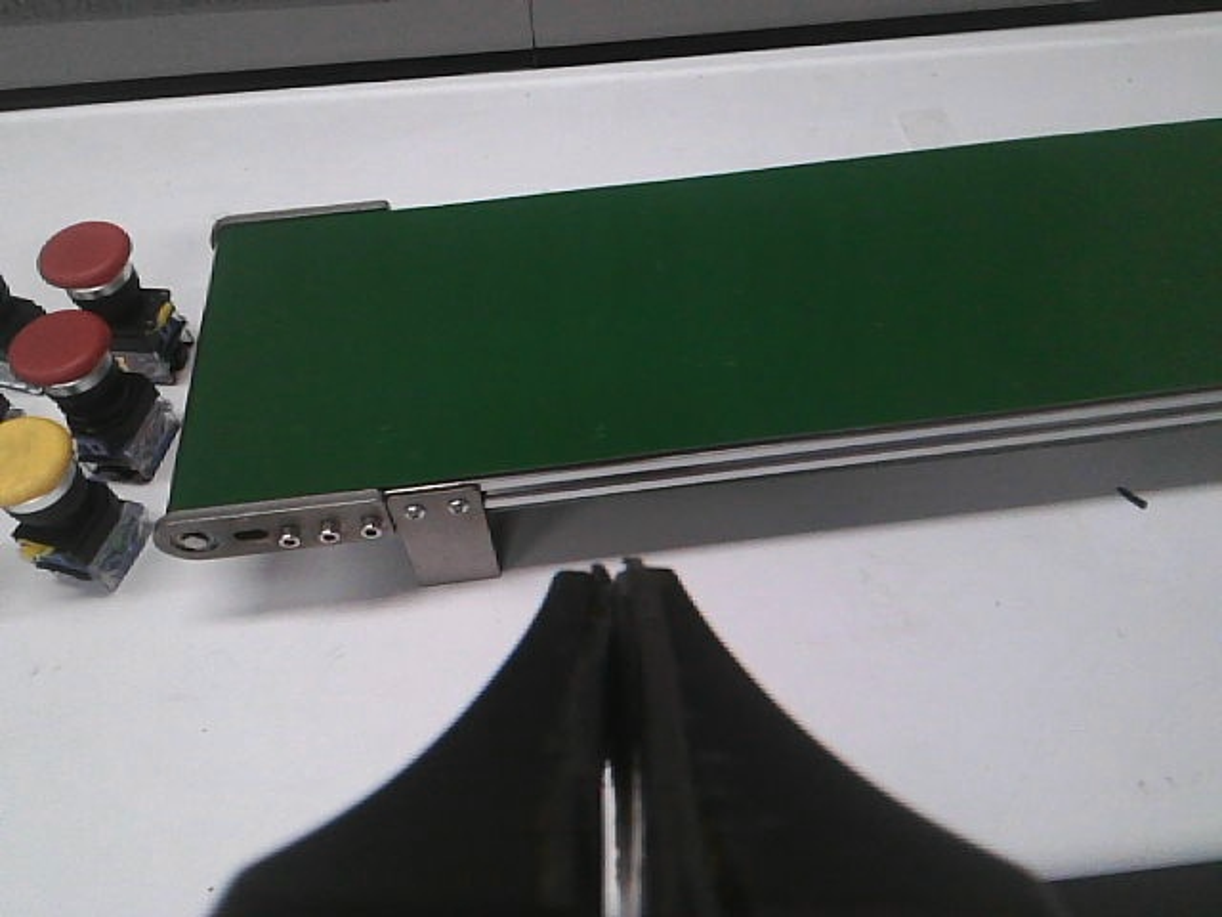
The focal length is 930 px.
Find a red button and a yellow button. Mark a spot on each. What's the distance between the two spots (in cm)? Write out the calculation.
Red button: pixel (83, 256), depth ≈ 40.2 cm
Yellow button: pixel (35, 447), depth ≈ 34.4 cm
Offset in the image plane ≈ 8.1 cm
Depth offset = 40.2 − 34.4 = 5.8 cm
Total distance = √(offset in the image plane² + depth offset²) = √(8.1² + 5.8²) = 10.0 cm
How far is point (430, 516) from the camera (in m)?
0.346
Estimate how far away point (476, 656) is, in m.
0.370
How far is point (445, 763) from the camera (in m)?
0.072
